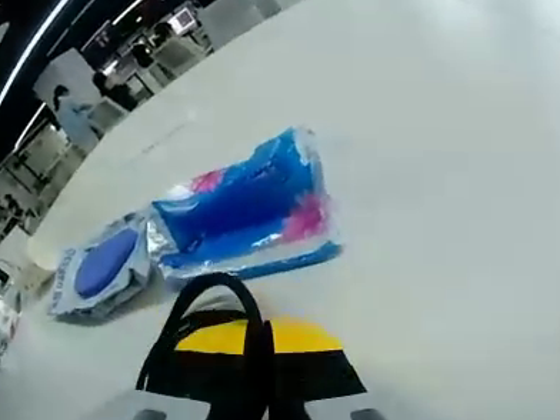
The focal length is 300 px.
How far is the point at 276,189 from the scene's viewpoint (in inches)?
7.04

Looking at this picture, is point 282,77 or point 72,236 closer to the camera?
point 282,77

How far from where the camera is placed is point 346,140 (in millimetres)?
211

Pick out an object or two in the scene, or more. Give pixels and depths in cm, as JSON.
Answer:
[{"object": "plastic bag", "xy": [236, 216], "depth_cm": 19.5}]

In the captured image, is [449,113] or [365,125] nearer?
[449,113]

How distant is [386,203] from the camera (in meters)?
0.156

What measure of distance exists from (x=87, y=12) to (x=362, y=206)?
6192 millimetres

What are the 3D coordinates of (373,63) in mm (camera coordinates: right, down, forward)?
(96, -143, 266)

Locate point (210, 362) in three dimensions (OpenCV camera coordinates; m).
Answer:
(-0.019, 0.045, 0.079)

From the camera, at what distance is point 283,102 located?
1.025ft

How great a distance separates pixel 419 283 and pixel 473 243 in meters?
0.031

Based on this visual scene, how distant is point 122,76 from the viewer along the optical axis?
2995 mm

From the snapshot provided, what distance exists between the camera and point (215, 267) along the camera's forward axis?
0.186m

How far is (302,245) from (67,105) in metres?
4.046

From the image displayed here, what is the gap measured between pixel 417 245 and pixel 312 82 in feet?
0.784

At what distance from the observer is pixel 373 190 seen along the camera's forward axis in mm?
167

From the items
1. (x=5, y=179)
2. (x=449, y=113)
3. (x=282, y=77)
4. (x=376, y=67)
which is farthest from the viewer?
(x=5, y=179)

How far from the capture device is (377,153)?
184 millimetres
